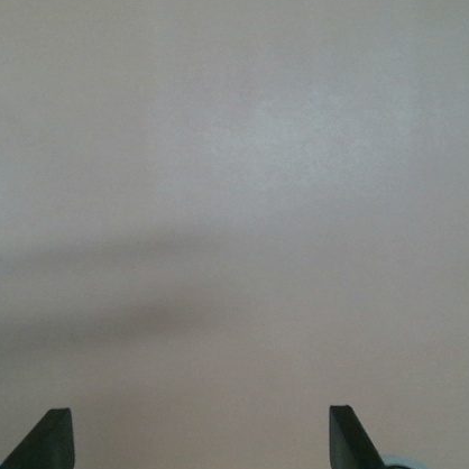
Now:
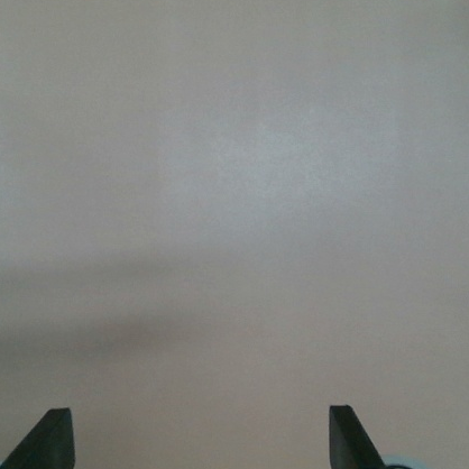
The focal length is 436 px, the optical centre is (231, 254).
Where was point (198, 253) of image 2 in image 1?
[195, 254]
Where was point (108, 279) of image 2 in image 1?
[100, 286]
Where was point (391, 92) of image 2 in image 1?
[403, 67]
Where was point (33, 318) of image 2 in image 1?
[23, 329]
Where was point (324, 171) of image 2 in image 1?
[330, 159]
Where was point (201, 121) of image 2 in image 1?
[192, 110]
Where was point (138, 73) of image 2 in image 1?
[120, 60]
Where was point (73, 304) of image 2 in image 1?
[65, 314]
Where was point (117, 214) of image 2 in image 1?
[106, 216]
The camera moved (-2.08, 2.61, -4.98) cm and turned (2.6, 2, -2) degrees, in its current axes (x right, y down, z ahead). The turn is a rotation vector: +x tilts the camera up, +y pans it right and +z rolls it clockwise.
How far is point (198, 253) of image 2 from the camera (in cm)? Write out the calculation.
Same point in image 1: (195, 254)
Lens distortion: small
Without the rotation = (195, 254) rotated by (-2.6, -2, 2) degrees = (179, 272)
Disparity in x = 179 − 198 = -19 px
Pixels from centre = 179 − 231 = -52 px
Depth = (focal length × move right − pixels from centre × move ahead) ÷ disparity = (436 × (-2.08) − (-52) × (-4.98)) ÷ (-19) = (-906.88 − 258.96) ÷ (-19) = -1165.84 ÷ (-19) = 61.4 cm
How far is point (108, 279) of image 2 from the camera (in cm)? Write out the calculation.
Same point in image 1: (100, 286)
Lens distortion: small
Without the rotation = (100, 286) rotated by (-2.6, -2, 2) degrees = (81, 302)
Disparity in x = 81 − 108 = -27 px
Pixels from centre = 81 − 231 = -150 px
Depth = (focal length × move right − pixels from centre × move ahead) ÷ disparity = (436 × (-2.08) − (-150) × (-4.98)) ÷ (-27) = (-906.88 − 747) ÷ (-27) = -1653.88 ÷ (-27) = 61.3 cm
